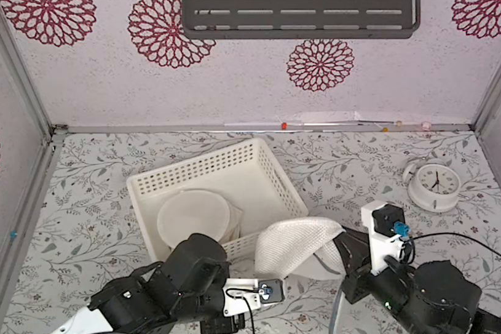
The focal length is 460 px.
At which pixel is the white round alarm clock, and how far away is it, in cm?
(434, 187), 105.6 cm
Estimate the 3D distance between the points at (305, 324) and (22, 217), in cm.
71.7
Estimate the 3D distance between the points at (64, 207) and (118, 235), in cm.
16.3
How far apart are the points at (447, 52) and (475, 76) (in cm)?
11.7
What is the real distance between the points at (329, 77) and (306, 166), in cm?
24.4
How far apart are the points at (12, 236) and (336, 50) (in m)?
0.895
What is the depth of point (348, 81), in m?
1.200
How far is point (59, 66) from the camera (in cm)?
112.3
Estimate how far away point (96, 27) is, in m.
1.052
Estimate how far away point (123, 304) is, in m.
0.530
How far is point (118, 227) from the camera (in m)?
1.042
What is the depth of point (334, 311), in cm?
69.4
